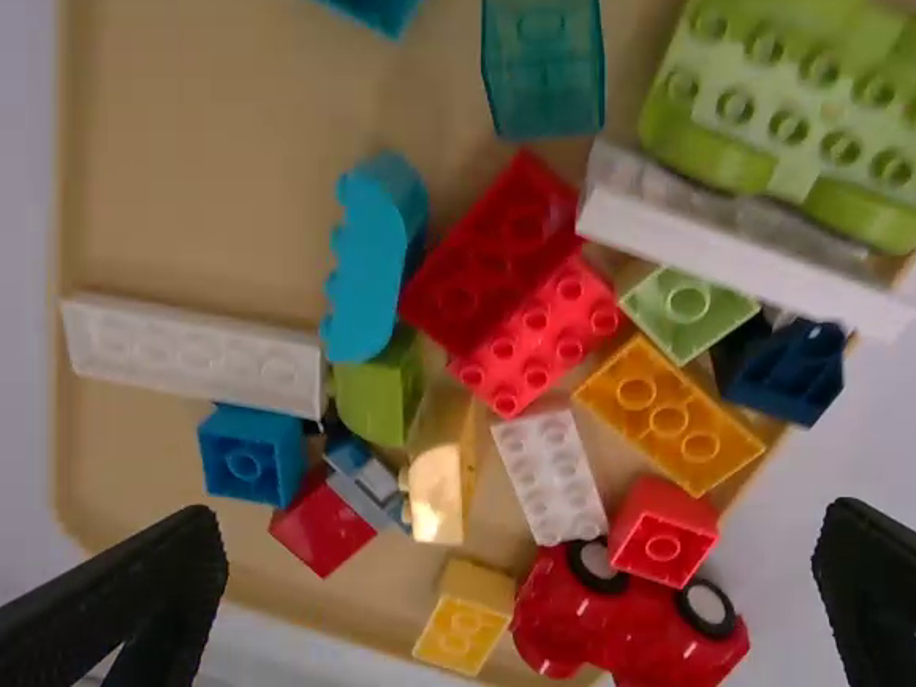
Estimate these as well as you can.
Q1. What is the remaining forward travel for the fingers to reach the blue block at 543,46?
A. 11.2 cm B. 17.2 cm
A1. A.

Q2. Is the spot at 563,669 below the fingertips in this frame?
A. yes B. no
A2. A.

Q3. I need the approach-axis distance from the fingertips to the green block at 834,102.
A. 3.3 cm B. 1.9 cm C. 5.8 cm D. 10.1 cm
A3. D.

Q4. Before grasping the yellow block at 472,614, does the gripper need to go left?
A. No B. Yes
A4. B.

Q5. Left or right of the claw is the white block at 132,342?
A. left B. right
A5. A.

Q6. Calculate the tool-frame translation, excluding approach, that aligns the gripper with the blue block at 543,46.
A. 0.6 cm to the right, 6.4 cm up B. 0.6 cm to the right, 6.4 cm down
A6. A.

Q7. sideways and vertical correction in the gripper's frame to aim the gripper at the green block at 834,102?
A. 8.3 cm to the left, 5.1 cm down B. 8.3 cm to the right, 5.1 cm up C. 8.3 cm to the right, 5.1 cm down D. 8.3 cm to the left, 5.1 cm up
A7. B.

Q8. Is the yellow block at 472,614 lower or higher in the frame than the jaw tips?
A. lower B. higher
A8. A.

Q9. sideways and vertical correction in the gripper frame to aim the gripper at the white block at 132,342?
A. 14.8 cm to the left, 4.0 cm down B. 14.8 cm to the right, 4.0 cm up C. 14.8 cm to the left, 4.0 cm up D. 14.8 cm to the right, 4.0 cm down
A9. A.

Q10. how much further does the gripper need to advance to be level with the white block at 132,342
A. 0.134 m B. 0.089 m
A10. A.

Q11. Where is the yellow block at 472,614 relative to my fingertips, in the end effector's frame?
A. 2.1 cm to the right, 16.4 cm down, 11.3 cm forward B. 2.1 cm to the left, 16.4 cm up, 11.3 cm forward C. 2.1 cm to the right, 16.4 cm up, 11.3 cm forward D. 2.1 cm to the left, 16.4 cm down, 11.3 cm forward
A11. D.

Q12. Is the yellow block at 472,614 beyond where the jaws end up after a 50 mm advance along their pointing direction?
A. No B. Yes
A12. B.

